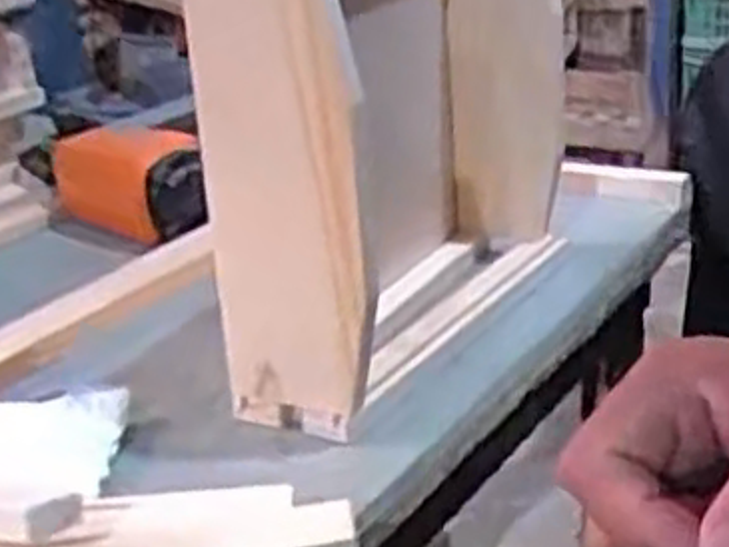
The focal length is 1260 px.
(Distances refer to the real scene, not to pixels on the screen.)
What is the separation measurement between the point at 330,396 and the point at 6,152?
436mm

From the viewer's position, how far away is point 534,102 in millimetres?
674

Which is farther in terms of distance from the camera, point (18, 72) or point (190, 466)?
point (18, 72)

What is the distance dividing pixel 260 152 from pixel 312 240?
40mm

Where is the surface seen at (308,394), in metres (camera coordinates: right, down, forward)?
(-0.023, 0.050, 0.526)

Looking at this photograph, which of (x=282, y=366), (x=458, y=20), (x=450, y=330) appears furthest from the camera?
(x=458, y=20)

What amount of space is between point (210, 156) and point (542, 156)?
237 mm

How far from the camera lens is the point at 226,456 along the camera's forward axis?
1.757ft

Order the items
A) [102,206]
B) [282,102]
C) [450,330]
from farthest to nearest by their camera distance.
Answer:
[102,206] > [450,330] > [282,102]

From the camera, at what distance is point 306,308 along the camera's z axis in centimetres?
51.4

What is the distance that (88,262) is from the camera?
2.531 feet

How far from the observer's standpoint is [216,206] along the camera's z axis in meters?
0.52

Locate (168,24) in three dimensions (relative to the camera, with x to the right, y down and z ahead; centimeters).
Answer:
(-39.1, -49.9, 255.0)

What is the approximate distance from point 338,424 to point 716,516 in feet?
0.75

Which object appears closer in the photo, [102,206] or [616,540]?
[616,540]

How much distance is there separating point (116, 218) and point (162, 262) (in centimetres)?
11.7

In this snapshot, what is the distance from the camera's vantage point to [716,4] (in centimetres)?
199.5

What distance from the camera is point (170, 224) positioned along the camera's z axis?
75.3 cm

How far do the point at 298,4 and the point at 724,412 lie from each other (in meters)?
0.22

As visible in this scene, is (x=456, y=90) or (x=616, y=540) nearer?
(x=616, y=540)

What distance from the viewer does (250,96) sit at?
0.48 m

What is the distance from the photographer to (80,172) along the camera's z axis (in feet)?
2.75

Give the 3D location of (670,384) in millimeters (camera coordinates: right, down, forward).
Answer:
(85, 31, 345)
